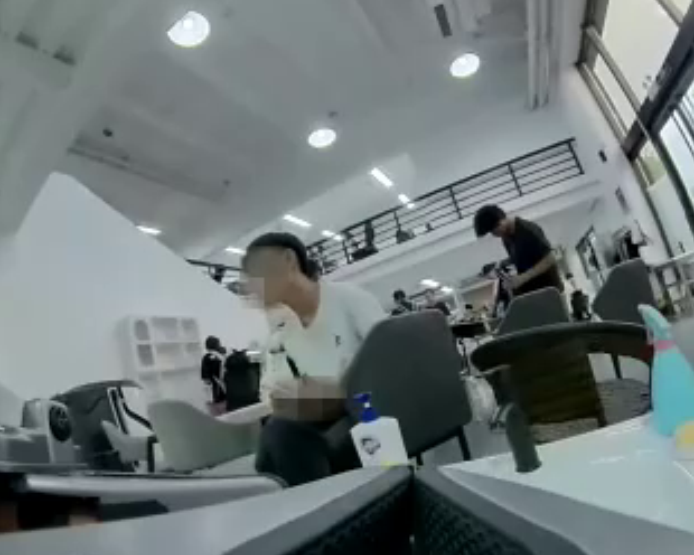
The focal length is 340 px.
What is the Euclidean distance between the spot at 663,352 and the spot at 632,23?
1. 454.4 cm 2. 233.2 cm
1
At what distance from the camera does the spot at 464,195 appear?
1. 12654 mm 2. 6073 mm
2
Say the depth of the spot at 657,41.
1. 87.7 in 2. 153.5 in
1
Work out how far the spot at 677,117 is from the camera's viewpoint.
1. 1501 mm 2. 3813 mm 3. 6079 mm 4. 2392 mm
4
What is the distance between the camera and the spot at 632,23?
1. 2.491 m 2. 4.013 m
1
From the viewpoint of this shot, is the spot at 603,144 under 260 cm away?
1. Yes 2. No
2
